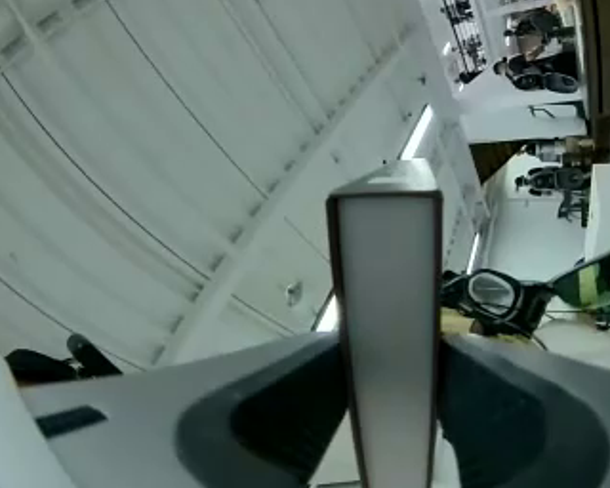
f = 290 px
How far does the camera sit from the point at 140,279? A rough figure will do. Tell me briefly.
Depth: 5 ft.
Estimate how far the point at 342,121 lies from the point at 298,212 in the physical scene. A rough figure will do. Tell me briefly.
About 3 ft.
The point at 298,212 is how far from the camera? A rough figure will do. Tell me briefly.
The point at 298,212 sits about 7 ft away.
How far from the camera would you say the point at 281,86 is? A rough figure will do. Tell me briefly.
The depth is 7 ft.
At what distance from the camera does the point at 359,14 appear? A rough figure will do. Tell me briefly.
8 ft, roughly.
